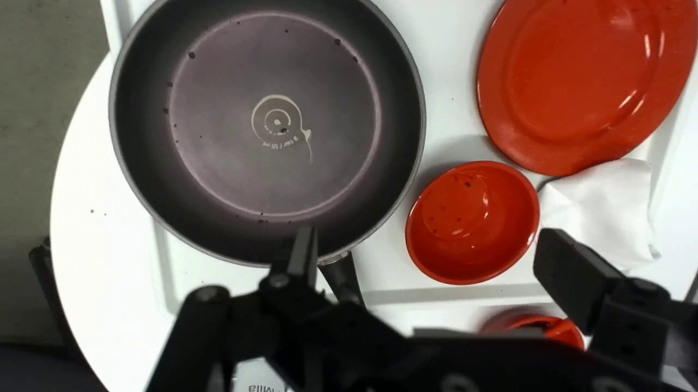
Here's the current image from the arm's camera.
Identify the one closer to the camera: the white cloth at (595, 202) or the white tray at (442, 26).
white tray

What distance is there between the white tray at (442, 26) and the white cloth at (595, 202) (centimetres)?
29.7

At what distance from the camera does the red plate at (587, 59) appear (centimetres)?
47.3

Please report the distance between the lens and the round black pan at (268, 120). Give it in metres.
0.459

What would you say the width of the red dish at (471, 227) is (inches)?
6.6

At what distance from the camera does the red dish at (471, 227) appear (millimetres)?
539

